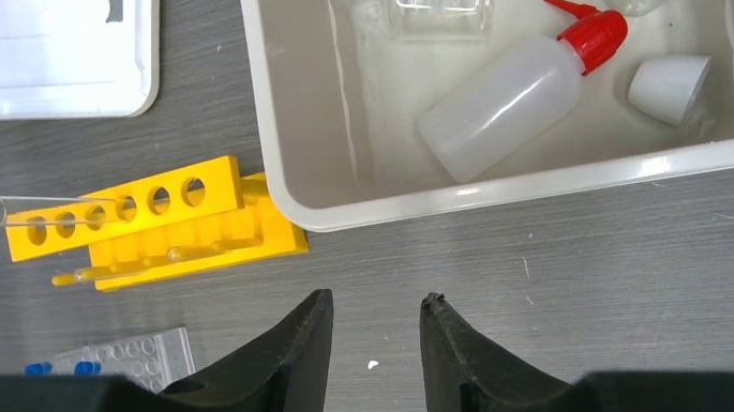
<question>Suppose a radar at the camera lens pinged once. Would the echo off the squeeze bottle seen at x=522, y=94 arrive after the echo off the white lid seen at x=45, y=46?</question>
<answer>No</answer>
<question>For the white lid to have a larger x coordinate than the squeeze bottle seen at x=522, y=94, which way must the x-axis increase across the image: right or left?</question>
<answer>Left</answer>
<question>Suppose a robot labels objects in order along a horizontal pass, and the squeeze bottle seen at x=522, y=94 gets a later label than the white lid. Did it start at the left or right?</question>
<answer>Left</answer>
